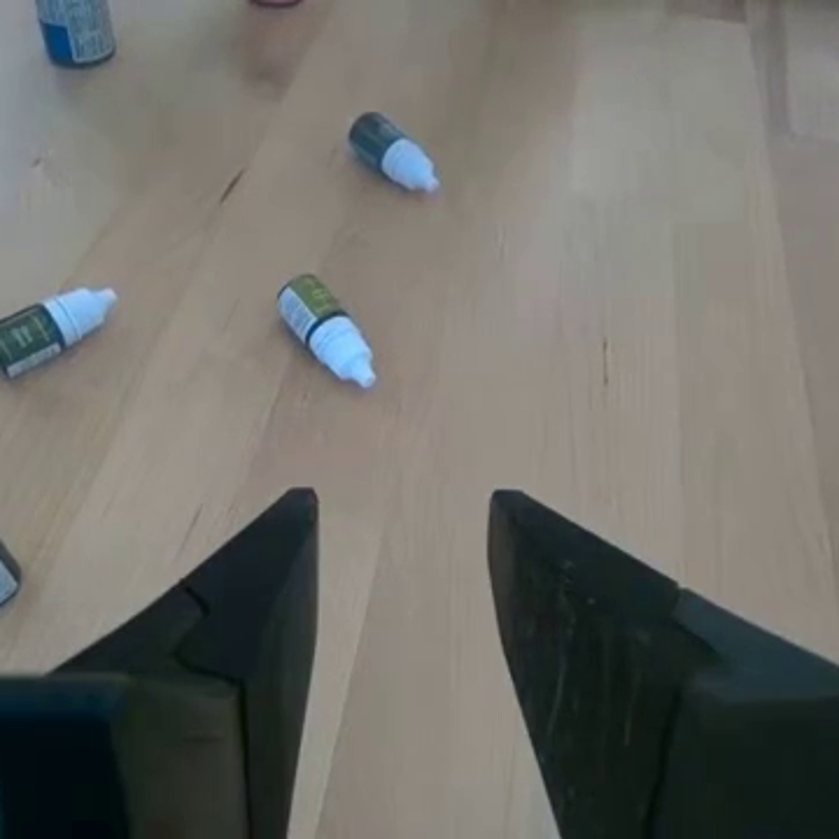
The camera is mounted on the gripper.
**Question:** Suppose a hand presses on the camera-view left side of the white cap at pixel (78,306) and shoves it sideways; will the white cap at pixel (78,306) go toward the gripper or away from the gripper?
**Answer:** toward the gripper

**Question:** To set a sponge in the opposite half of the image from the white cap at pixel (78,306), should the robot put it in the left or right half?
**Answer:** right

